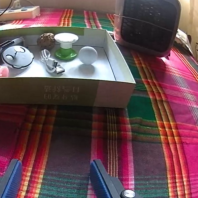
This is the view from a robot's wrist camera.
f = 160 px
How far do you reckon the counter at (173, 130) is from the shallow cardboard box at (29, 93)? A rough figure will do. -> 16 centimetres
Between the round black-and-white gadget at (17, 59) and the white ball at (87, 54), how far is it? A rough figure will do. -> 9 centimetres
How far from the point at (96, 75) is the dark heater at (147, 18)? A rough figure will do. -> 15 centimetres
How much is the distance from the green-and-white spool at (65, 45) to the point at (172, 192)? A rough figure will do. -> 22 centimetres
